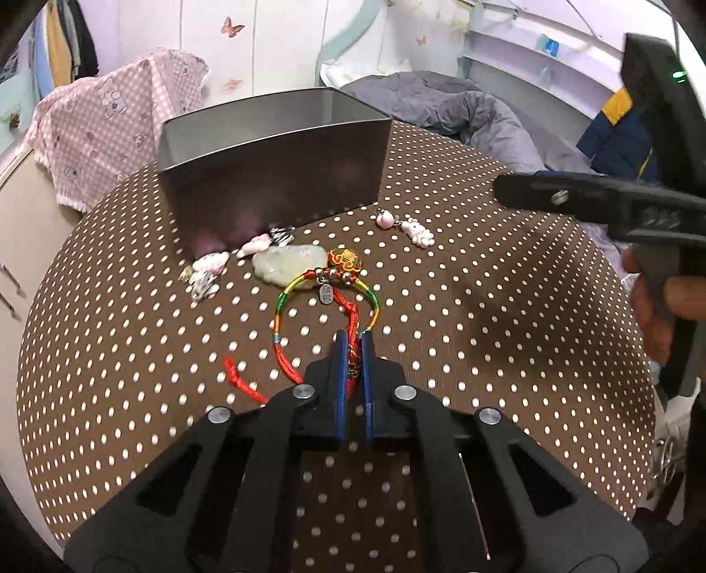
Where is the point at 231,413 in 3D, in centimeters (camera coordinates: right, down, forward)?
(-3.5, 4.0, 6.5)

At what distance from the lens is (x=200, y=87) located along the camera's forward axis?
89.0 cm

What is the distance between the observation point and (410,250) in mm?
173

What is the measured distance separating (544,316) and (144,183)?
35.6 cm

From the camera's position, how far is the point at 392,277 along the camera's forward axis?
158 millimetres

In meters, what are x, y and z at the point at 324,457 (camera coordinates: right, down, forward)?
(-0.012, 0.076, 0.093)

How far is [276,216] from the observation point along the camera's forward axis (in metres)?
0.159

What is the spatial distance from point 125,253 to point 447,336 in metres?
0.220

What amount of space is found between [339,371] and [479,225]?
167mm

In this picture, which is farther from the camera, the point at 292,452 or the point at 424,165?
the point at 424,165

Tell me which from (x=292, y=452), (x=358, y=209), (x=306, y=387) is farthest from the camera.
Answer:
(x=358, y=209)

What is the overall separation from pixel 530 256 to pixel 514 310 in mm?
64

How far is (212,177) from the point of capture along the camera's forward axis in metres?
0.116

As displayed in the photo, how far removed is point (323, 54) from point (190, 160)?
160.8 centimetres

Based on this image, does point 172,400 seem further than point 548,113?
No

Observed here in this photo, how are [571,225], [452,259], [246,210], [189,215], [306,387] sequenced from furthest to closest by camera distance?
1. [571,225]
2. [452,259]
3. [246,210]
4. [189,215]
5. [306,387]

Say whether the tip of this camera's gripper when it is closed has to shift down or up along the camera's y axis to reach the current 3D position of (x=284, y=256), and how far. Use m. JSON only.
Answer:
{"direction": "up", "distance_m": 0.044}

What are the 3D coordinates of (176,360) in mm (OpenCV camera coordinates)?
(-88, 44, 110)

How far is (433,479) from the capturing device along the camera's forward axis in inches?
1.73

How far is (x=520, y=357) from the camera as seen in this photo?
5.11 inches

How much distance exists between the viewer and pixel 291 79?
1250mm

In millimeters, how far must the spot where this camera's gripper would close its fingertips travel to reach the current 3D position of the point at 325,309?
23

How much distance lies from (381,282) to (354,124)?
0.302 feet

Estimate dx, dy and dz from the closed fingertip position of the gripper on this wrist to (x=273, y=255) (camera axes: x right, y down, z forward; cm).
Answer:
(-4.5, -4.4, 1.6)

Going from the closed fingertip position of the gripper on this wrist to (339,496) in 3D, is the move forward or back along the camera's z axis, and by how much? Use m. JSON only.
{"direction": "back", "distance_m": 0.048}

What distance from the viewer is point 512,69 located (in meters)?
1.192

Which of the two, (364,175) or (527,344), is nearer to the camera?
(527,344)
